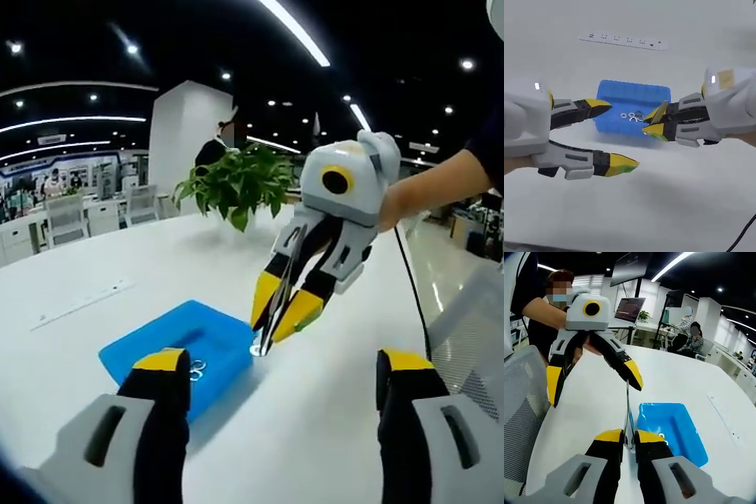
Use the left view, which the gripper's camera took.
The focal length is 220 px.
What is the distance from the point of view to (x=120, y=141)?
14.611ft

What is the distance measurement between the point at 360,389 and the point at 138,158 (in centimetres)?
622.2

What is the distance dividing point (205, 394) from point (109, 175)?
140.38 inches

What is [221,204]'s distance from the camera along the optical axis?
66.3 centimetres

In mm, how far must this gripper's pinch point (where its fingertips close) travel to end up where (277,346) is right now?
196

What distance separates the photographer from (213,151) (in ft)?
4.97

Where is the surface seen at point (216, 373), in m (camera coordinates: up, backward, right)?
(-0.123, -0.202, -0.039)

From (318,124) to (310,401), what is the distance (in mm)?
2142

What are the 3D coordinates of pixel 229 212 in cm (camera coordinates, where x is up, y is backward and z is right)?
(12.3, -68.7, -7.2)

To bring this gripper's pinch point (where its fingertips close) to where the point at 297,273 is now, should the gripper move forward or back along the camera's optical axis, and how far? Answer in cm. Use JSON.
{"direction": "forward", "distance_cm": 8.1}

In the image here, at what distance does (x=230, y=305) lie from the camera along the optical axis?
0.40m

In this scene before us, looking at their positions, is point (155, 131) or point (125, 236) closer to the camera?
point (125, 236)

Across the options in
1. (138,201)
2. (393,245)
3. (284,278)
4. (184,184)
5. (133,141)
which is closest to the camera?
(284,278)

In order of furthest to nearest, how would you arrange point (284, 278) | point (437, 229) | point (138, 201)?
point (437, 229)
point (138, 201)
point (284, 278)

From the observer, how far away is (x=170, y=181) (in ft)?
10.46

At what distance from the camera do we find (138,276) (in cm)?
49.6

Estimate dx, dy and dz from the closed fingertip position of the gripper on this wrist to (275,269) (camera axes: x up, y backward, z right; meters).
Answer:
(0.044, -0.071, 0.001)

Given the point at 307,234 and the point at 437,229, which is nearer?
the point at 307,234

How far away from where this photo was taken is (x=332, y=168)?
15.6 centimetres

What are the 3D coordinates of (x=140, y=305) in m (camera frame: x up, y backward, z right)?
(-0.100, -0.381, -0.218)

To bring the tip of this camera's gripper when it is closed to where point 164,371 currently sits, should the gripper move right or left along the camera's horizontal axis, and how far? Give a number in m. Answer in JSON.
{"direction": "left", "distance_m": 0.060}

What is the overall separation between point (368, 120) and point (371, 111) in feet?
1.24

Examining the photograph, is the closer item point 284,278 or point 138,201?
point 284,278

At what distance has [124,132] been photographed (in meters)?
4.34

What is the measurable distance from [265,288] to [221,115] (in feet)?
13.17

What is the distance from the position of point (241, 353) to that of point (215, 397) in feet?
0.21

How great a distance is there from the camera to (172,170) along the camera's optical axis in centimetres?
311.9
